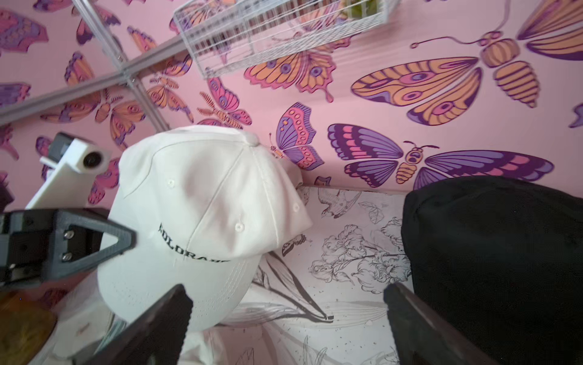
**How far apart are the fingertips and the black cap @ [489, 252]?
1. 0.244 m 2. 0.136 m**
1. 0.244 m

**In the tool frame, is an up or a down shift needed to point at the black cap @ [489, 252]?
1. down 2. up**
1. down

